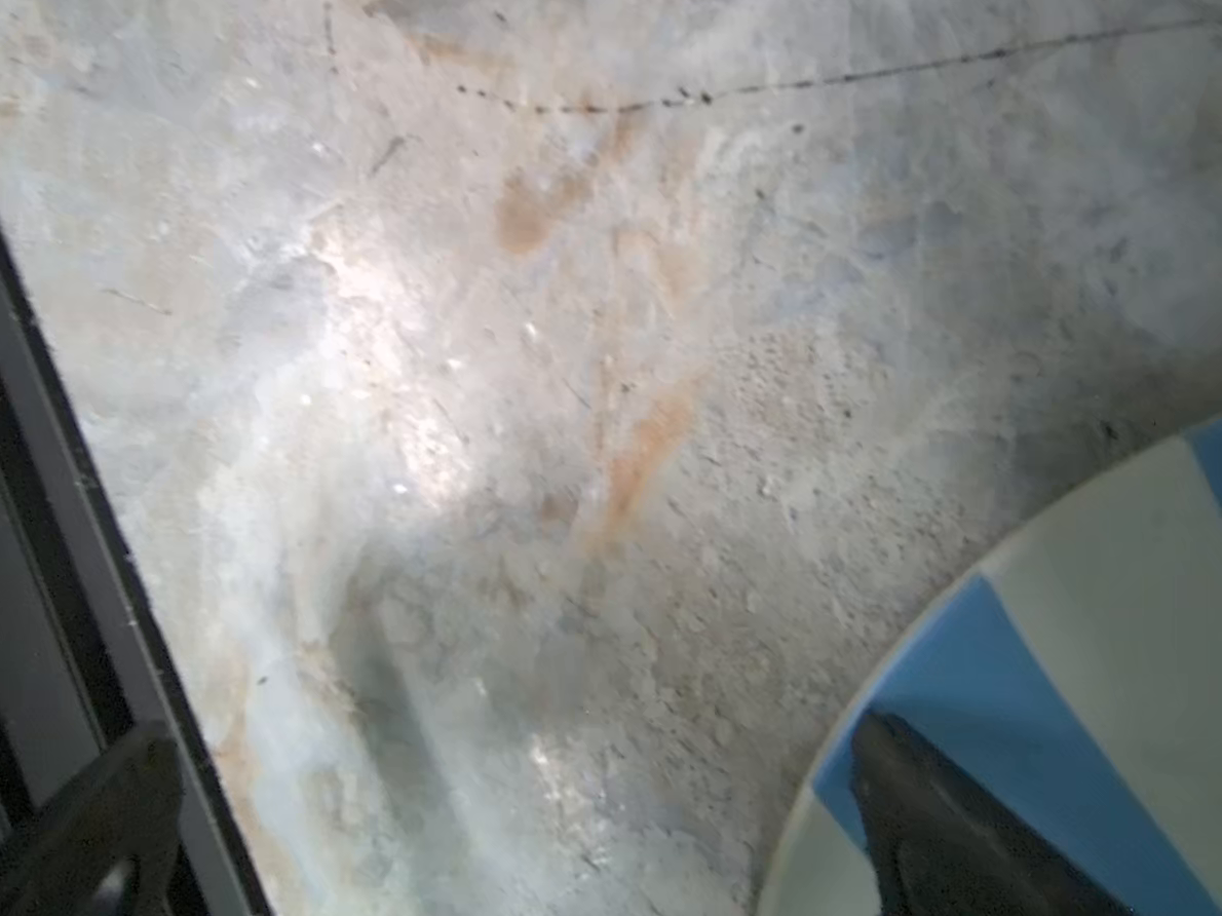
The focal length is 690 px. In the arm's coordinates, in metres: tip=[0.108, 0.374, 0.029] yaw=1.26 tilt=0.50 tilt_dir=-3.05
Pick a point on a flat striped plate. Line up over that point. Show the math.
Flat striped plate: pixel (1207, 660)
Where the gripper would land: (535, 676)
Gap right in the picture ≈ 0.092 m
Gap up in the picture ≈ 0.013 m
Picture right, in the arm's axes = (cos(yaw), sin(yaw)) = (cos(1.26), sin(1.26)) = (0.306, 0.952)
Picture up, in the arm's axes = (-sin(yaw), cos(yaw)) = (-0.952, 0.306)
Move = gap right × picture right + gap up × picture up = 0.092 × (0.306, 0.952) + 0.013 × (-0.952, 0.306) = (0.016, 0.092) m
Target = tip + move = (0.108, 0.374) + (0.016, 0.092) = (0.124, 0.466) m
Distance to move = √(0.016² + 0.092²) = 0.093 m
Lined up before moving (within 0.02 m)? 0.093 ≥ 0.02, so no
